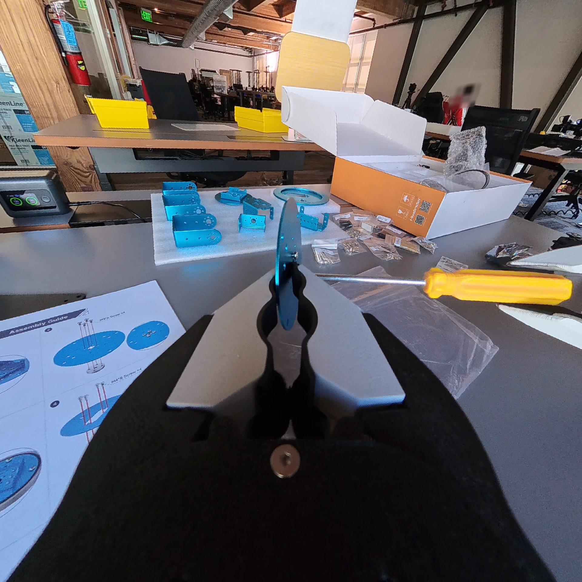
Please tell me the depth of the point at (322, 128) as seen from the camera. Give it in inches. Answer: It's about 23.7 in away.
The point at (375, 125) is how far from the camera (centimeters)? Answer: I'd estimate 82.6 cm.
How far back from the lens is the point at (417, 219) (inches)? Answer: The depth is 17.6 in.
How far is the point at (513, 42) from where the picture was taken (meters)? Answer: It's about 4.665 m away.
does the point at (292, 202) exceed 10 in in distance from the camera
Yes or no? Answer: No.
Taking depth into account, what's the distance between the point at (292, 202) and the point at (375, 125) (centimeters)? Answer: That's roughly 89.7 cm.
